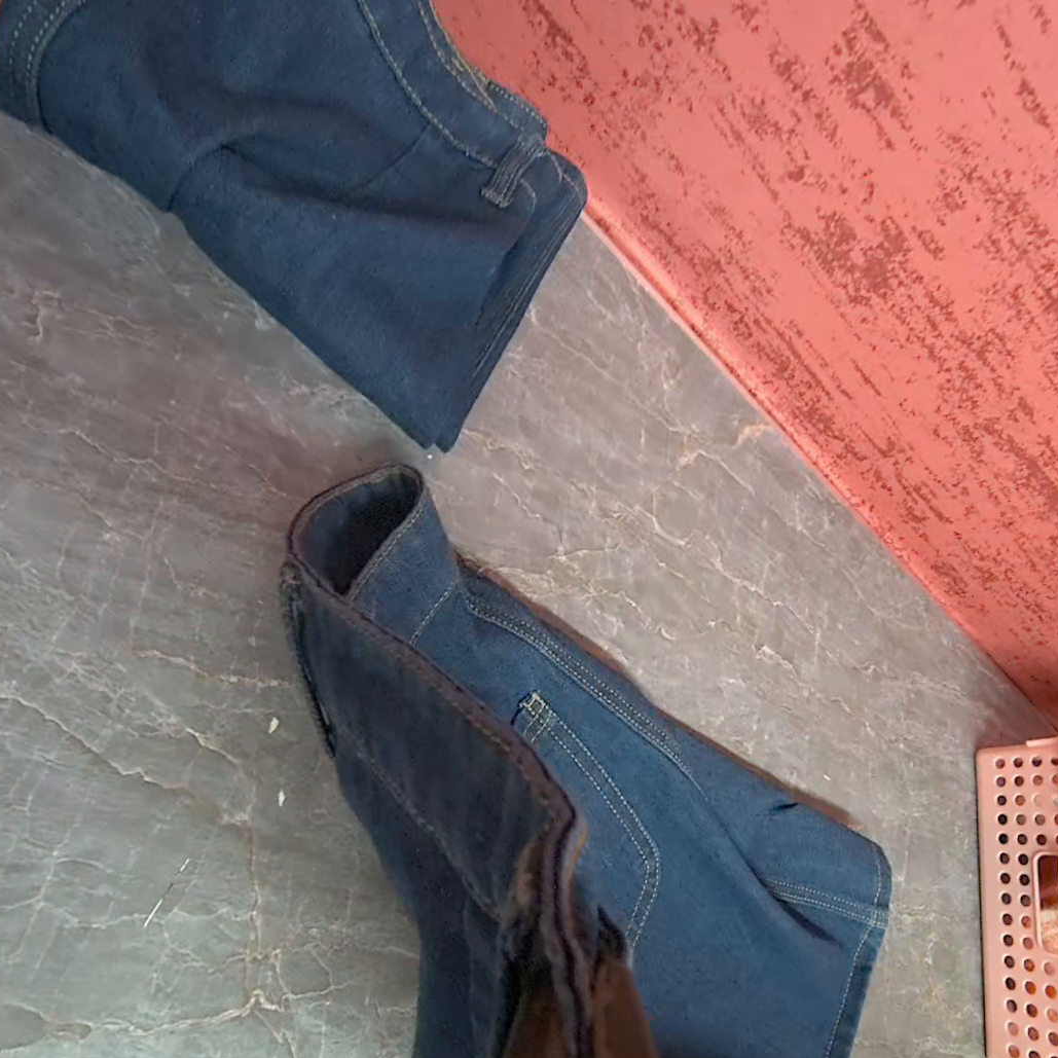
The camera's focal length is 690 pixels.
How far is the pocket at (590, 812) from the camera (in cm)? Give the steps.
Real size ≈ 13.7 cm
Endpoints: (522, 701), (650, 910)
Size in pixels = √((650 − 522)² + (910 − 701)²) = 245 px
Depth = focal length × real size ÷ size in pixels = 690 × 13.7 ÷ 245 = 38.6 cm
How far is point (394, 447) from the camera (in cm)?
36.0
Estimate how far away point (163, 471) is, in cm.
29.5
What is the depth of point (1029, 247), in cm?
40.9
